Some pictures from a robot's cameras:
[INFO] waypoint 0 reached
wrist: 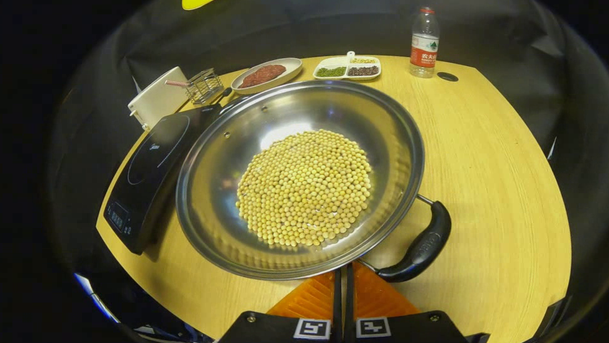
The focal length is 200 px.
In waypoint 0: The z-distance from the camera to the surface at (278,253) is 174 mm.
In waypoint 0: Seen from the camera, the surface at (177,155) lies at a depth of 304 mm.
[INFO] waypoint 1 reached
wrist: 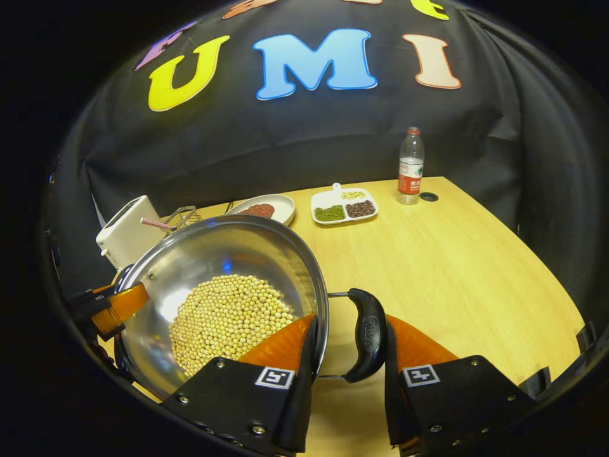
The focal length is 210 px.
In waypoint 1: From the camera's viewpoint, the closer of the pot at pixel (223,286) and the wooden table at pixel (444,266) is the pot.
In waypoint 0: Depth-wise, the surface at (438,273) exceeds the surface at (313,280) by 26 mm.
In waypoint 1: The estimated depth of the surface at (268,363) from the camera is 78 mm.
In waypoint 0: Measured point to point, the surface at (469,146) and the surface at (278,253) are 302 mm apart.
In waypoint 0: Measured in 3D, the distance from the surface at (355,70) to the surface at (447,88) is 223 mm.
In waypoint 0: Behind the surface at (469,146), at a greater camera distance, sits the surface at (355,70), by 198 mm.
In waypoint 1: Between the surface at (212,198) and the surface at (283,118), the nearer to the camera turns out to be the surface at (283,118).
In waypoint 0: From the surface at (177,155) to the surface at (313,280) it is 323 mm.
